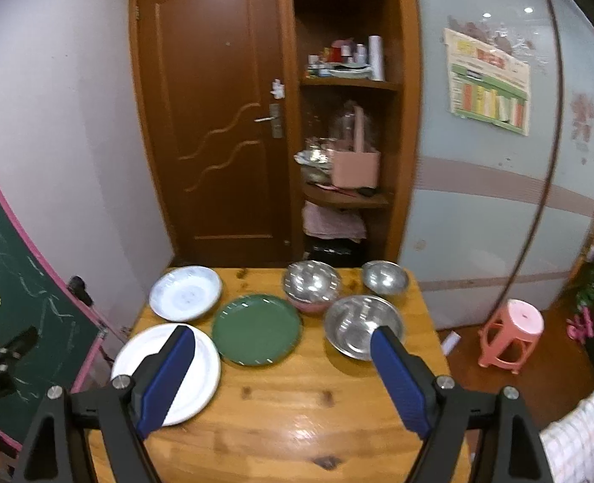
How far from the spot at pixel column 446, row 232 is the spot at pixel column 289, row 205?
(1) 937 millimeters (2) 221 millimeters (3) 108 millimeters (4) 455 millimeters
1
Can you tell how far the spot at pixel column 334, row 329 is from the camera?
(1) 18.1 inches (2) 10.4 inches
1
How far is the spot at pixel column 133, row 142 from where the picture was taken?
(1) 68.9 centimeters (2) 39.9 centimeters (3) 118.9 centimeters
3
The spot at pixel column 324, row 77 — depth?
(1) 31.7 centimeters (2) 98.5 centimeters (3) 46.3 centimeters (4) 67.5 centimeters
4
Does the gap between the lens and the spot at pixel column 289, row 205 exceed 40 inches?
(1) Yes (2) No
1
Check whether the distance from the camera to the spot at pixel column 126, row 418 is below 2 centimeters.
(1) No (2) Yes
1
